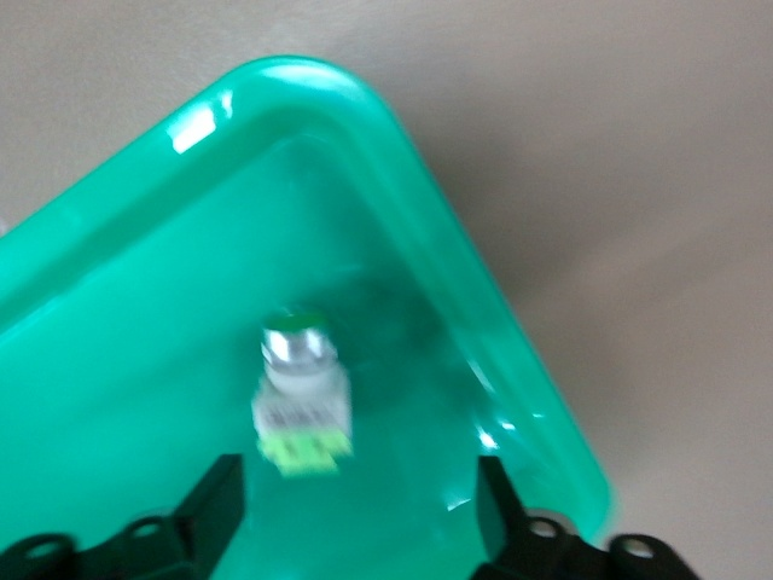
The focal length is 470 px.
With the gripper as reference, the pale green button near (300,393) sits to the left.
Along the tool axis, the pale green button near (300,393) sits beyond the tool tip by 0.027 m.
